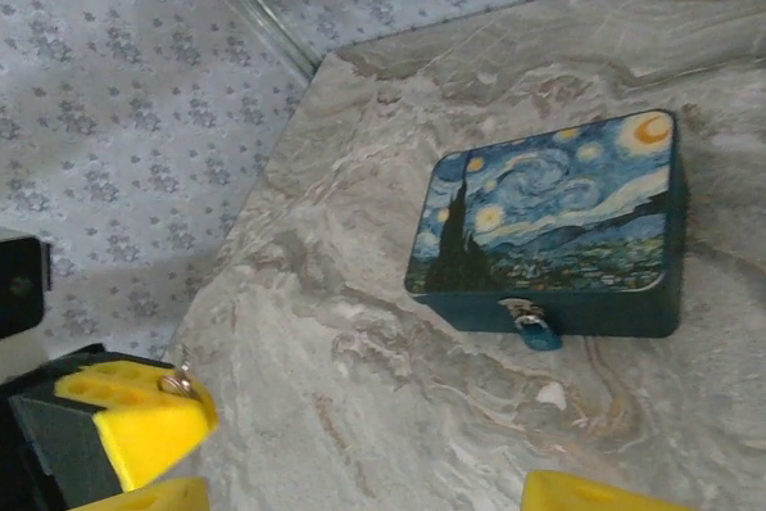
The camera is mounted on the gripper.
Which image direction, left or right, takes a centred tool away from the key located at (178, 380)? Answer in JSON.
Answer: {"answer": "right"}
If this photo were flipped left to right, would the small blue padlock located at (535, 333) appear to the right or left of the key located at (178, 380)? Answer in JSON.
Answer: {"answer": "left"}
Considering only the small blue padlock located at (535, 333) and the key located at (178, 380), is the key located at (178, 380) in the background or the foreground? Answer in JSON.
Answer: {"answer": "the foreground"}
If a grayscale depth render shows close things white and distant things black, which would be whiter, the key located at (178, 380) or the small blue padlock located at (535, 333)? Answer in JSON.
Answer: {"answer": "the key"}
